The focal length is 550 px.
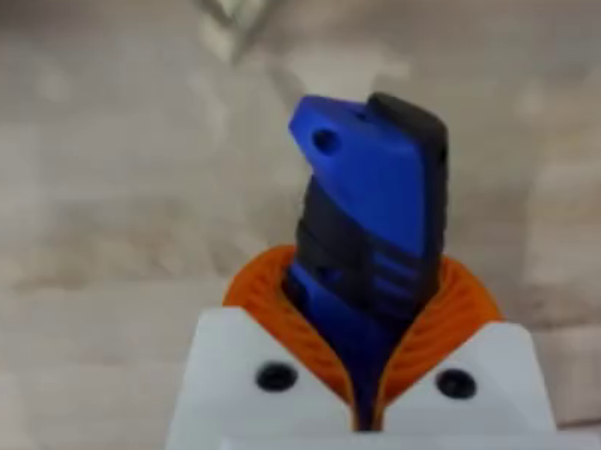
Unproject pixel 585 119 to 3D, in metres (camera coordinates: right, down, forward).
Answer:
(0.155, -0.057, 0.285)

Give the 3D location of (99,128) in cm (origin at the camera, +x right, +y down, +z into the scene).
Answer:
(-10.9, -5.2, 30.7)

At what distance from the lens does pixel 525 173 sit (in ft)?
0.963

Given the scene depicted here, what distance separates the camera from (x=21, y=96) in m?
0.307

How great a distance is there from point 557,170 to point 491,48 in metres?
0.077

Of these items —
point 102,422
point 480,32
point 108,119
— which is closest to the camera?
point 480,32

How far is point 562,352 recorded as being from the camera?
0.311 m

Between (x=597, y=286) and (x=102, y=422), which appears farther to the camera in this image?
(x=102, y=422)

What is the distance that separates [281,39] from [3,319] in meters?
0.228

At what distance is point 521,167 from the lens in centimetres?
29.3

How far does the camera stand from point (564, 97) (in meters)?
0.283

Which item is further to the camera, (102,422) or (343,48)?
(102,422)

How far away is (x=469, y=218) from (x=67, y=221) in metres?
0.226

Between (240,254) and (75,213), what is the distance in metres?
0.095

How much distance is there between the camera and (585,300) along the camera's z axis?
305 mm

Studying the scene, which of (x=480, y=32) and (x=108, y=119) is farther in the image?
(x=108, y=119)

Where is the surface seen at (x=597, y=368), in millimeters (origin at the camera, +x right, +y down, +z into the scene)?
(177, 86, 311)

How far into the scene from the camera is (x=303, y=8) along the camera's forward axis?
28.4 centimetres

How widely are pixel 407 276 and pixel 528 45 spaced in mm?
189

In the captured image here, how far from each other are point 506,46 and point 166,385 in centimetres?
27.3

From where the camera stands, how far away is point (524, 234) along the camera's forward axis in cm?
30.1

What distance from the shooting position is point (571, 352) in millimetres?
311

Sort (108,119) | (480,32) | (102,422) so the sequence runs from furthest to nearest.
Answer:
(102,422)
(108,119)
(480,32)
